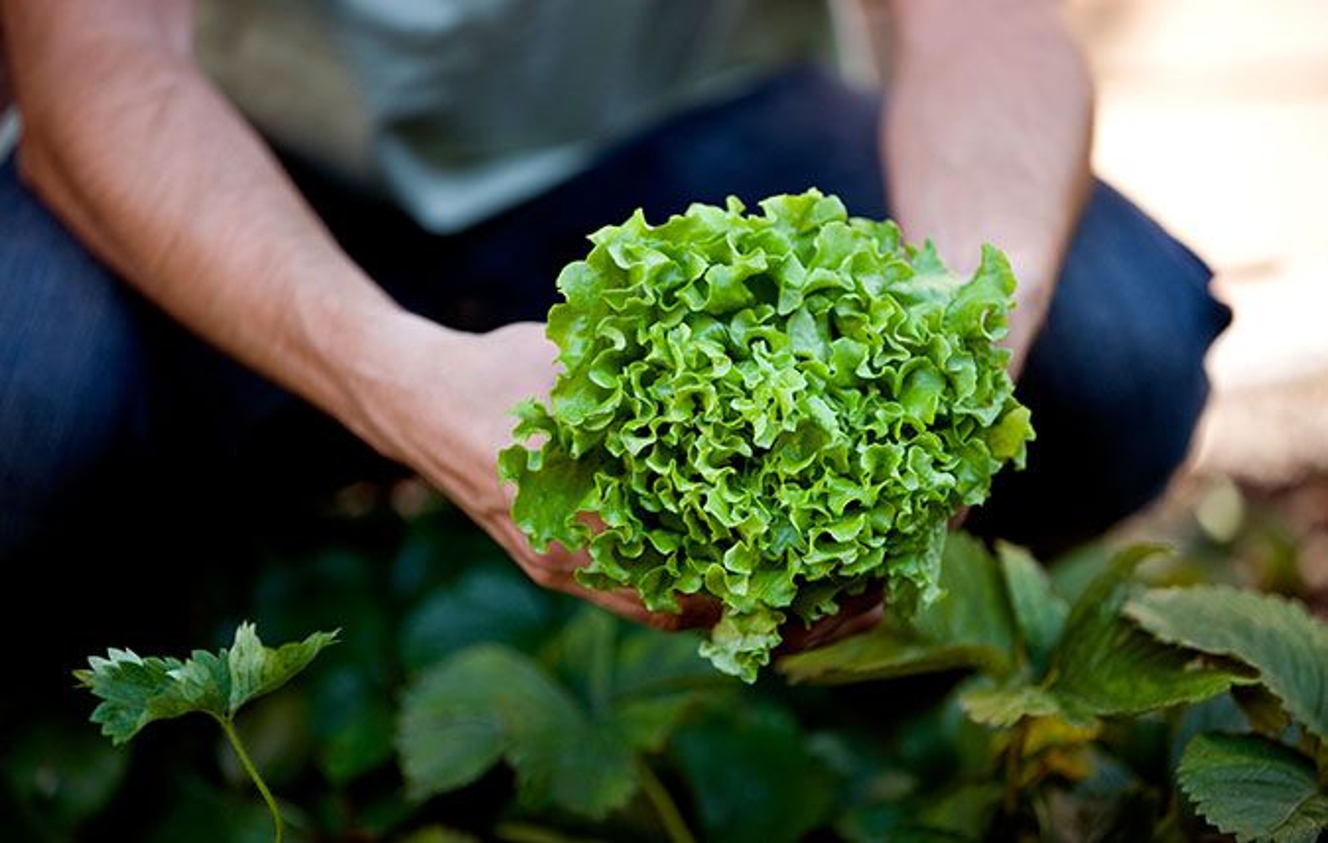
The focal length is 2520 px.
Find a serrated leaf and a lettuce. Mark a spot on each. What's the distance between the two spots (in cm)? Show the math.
Serrated leaf: at (190, 680), depth ≈ 104.4 cm
Lettuce: at (765, 412), depth ≈ 102.3 cm
Offset across the image ≈ 26.2 cm
Depth offset = 104.4 - 102.3 = 2.1 cm
Distance = √(offset across the image² + depth offset²) = √(26.2² + 2.1²) = 26.3 cm
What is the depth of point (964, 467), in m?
1.080
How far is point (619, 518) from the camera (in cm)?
105.3
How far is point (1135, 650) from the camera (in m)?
1.179
